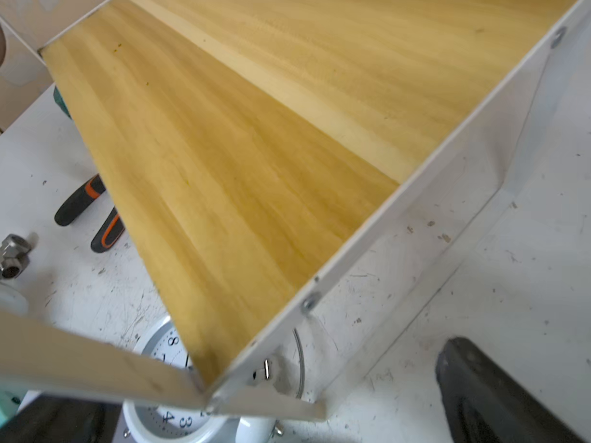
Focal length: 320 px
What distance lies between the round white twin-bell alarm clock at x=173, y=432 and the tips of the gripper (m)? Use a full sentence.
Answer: The distance from the fingertips to the round white twin-bell alarm clock at x=173, y=432 is 0.157 m.
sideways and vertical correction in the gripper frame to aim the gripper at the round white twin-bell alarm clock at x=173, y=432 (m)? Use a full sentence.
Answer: To center the round white twin-bell alarm clock at x=173, y=432 on the tool axis, the gripper moves 0.065 m to the left and 0.133 m down.
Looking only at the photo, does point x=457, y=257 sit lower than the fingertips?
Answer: No.
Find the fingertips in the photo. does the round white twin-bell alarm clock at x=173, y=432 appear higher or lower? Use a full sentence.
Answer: The round white twin-bell alarm clock at x=173, y=432 is lower in the photo.
